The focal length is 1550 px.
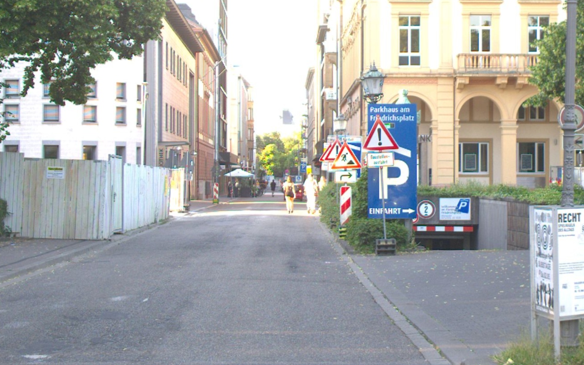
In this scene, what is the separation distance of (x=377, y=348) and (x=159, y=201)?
36.9 meters

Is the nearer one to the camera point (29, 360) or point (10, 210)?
point (29, 360)

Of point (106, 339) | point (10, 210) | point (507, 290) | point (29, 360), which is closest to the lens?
point (29, 360)

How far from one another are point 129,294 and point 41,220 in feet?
56.2

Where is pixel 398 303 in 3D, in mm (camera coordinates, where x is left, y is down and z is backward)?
(-1463, 1650, -21315)

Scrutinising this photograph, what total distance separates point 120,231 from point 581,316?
2912 cm

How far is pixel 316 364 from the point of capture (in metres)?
14.0

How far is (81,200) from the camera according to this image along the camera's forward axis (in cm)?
3941

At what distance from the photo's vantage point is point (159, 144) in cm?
7529

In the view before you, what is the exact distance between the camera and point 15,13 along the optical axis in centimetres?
3312

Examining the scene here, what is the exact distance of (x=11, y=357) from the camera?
14587mm

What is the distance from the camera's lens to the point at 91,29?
34.2 m

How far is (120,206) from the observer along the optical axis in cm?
4008

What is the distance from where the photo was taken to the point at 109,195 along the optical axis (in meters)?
39.4

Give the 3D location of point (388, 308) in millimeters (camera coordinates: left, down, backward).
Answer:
(-1279, 1652, -20633)

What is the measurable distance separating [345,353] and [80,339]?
305cm

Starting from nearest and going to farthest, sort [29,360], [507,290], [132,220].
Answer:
[29,360]
[507,290]
[132,220]

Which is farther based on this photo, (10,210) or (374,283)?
(10,210)

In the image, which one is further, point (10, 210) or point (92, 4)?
point (10, 210)

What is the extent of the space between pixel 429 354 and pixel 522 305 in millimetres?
5808

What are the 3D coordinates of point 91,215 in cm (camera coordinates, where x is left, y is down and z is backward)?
(507, 82, -3942)

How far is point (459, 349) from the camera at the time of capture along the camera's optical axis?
14.9 m

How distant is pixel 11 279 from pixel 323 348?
10336 millimetres
